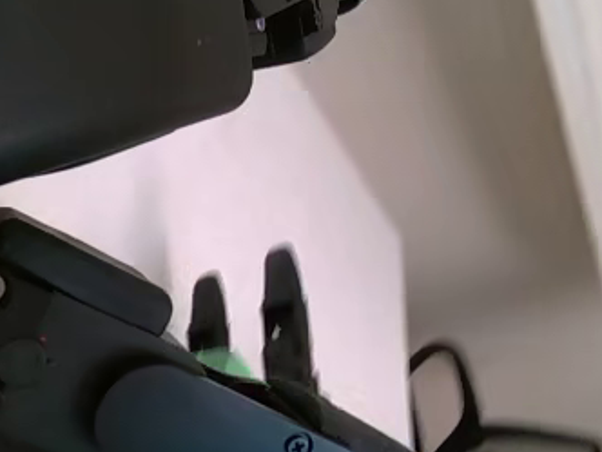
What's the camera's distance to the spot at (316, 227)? About 0.659 m
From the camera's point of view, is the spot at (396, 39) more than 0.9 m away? No
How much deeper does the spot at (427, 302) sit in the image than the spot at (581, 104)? About 0.422 m
